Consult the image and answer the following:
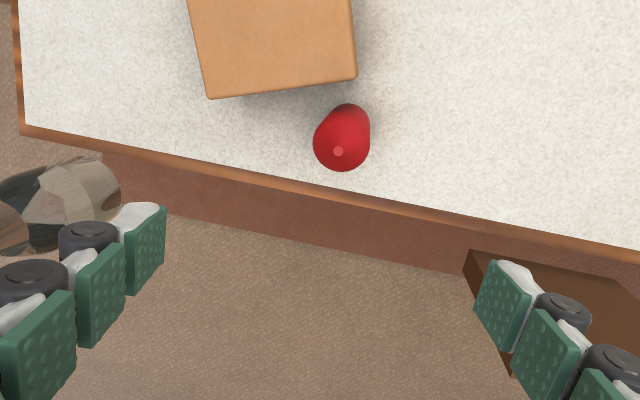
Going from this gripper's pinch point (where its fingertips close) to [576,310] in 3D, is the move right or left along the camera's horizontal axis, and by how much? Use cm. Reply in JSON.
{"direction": "right", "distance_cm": 7.3}

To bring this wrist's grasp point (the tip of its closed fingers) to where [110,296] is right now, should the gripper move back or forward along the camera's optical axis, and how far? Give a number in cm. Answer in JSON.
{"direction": "back", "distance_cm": 3.9}

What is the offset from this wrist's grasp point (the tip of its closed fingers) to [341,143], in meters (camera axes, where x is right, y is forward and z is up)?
(0.015, 0.176, 0.067)

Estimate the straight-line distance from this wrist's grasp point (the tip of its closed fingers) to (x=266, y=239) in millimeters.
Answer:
1197

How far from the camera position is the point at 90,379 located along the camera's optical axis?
161.0cm

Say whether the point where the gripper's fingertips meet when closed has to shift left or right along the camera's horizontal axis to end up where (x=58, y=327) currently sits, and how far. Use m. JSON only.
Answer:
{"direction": "left", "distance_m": 0.058}

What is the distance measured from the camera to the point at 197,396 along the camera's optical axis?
5.159 ft

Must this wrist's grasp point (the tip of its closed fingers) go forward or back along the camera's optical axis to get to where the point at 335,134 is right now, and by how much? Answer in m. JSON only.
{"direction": "forward", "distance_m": 0.182}

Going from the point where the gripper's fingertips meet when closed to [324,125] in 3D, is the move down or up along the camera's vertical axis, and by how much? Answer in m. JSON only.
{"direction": "up", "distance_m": 0.084}

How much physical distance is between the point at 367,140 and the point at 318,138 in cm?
4.2

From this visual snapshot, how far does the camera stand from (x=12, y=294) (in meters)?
0.085

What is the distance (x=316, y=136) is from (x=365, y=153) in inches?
1.74

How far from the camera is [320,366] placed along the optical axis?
146.0 centimetres

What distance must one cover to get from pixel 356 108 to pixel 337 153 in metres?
0.112

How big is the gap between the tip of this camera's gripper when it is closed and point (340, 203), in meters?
1.095

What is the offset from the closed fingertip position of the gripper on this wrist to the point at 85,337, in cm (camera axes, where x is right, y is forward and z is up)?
(-6.1, -4.6, -1.3)

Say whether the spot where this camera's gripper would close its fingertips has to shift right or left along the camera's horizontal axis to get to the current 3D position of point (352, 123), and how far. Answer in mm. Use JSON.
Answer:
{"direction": "right", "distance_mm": 24}

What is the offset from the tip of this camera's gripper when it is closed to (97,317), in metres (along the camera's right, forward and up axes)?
(-0.059, -0.045, -0.008)

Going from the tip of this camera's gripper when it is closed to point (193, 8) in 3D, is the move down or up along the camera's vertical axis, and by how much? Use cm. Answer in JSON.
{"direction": "up", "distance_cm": 18.8}

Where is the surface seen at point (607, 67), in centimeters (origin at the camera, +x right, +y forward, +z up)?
(28.8, 40.7, 13.3)
